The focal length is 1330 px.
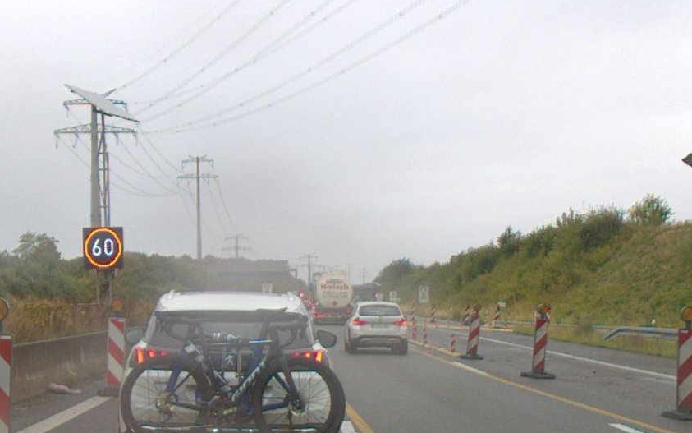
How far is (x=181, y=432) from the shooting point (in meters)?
9.59

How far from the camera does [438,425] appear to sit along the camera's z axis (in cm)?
1668

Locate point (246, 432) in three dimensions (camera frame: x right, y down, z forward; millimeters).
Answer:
(-736, 1517, 9710)

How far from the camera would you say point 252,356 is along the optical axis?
10.1m

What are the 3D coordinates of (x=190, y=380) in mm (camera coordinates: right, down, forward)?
(-1195, 1195, 10040)

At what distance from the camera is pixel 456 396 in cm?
2164

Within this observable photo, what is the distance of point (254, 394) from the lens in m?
9.84

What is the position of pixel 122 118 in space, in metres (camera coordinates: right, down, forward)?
(-6.29, -2.64, 37.23)

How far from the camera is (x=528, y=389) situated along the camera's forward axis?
23588mm

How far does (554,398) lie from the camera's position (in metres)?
21.4

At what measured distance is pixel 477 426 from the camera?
1649 centimetres

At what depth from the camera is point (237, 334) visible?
1014cm
